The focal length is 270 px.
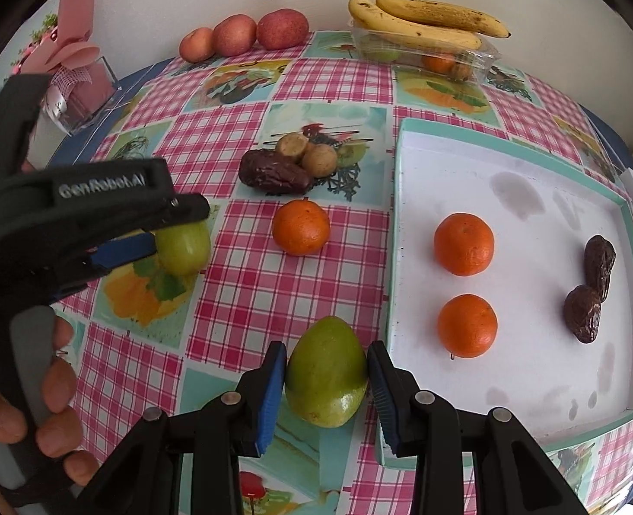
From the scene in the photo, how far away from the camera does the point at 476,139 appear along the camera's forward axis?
0.175 metres

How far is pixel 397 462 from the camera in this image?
0.099 meters

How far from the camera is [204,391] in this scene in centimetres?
14.6

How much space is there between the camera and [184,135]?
24.5cm

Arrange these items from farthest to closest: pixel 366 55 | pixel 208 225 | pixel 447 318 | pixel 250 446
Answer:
pixel 366 55, pixel 208 225, pixel 447 318, pixel 250 446

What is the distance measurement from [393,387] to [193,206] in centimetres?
13.9

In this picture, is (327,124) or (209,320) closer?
(209,320)

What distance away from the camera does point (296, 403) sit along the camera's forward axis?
0.104m

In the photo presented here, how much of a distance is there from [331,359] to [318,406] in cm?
2.1

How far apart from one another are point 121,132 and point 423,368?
0.455 metres

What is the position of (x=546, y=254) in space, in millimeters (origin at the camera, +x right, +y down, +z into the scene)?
(184, -8, 154)

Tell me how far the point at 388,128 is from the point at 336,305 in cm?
16.4

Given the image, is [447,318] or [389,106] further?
[389,106]

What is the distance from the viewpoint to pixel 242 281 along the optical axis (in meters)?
0.174

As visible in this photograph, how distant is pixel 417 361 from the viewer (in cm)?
14.0

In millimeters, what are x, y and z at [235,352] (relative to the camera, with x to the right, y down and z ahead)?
(-52, 59, 155)

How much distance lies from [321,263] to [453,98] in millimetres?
239

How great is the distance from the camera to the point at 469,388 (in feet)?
0.423

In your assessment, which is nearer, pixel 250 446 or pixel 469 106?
pixel 250 446

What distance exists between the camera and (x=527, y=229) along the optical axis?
163 mm

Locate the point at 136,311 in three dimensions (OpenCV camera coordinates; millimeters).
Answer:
(-144, 39, 173)

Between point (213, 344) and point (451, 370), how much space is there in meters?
0.153

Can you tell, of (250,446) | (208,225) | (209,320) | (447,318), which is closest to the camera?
(250,446)
